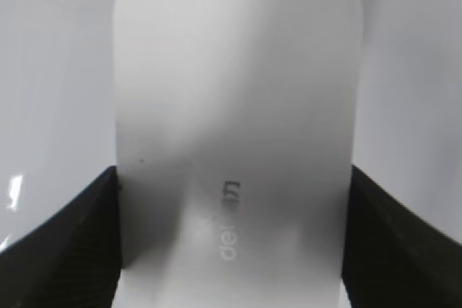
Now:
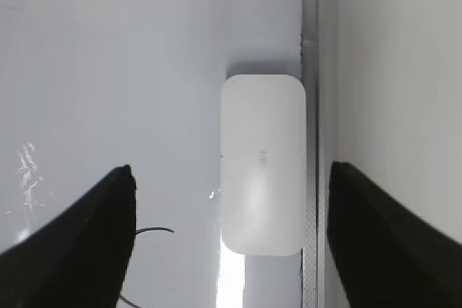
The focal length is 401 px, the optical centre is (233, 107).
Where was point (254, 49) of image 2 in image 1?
out of view
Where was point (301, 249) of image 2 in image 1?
out of view
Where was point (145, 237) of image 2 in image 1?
out of view
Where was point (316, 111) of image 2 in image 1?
out of view
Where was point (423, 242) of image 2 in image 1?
on the gripper
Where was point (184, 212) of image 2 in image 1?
out of view
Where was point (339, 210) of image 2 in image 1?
on the gripper
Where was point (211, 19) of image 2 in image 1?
out of view
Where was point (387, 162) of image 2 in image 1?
out of view
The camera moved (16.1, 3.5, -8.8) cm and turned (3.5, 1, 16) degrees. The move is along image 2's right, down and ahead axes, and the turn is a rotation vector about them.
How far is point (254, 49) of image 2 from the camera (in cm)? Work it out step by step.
Same point in image 1: out of view, so can't triangulate
Depth by eye ≈ 31.3 cm
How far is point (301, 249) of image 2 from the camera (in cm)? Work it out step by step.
Same point in image 1: out of view, so can't triangulate
Depth by eye ≈ 31.8 cm
